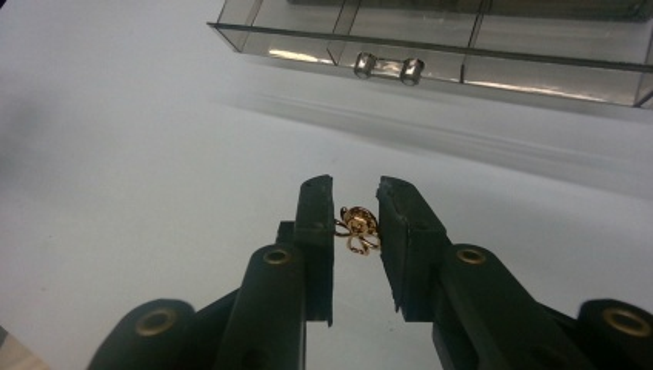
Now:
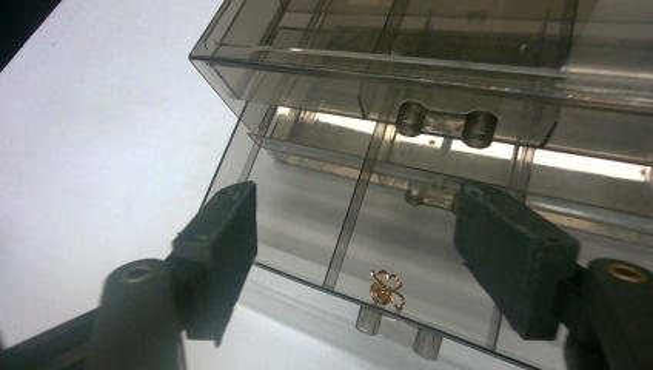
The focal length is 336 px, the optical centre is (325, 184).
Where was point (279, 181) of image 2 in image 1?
[290, 18]
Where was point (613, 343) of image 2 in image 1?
on the gripper
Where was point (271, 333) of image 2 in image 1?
[286, 130]
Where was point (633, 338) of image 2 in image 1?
on the gripper
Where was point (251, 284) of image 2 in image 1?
[268, 98]
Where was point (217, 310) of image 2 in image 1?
on the gripper
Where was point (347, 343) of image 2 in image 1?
[349, 127]
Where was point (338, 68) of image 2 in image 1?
out of view
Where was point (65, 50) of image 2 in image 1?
out of view
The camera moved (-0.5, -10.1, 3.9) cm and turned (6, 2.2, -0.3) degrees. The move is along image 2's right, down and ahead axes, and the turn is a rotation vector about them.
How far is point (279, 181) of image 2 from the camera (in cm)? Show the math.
Same point in image 1: (290, 18)
Lens distortion: small
Without the rotation = (290, 18) rotated by (-6, -2.2, 0.3) degrees = (279, 59)
Parallax in y = 59 - 181 = -122 px
Pixels from centre = 59 - 184 = -125 px
Depth = (focal length * move down - pixels from centre * move ahead) / parallax = (336 * (-10.1) - (-125) * 3.9) / (-122) = (-3393.6 - (-487.5)) / (-122) = -2906.1 / (-122) = 23.8 cm
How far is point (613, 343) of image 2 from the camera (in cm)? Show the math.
Same point in image 1: it moves with the camera, so can't triangulate
Depth by eye: about 5.3 cm
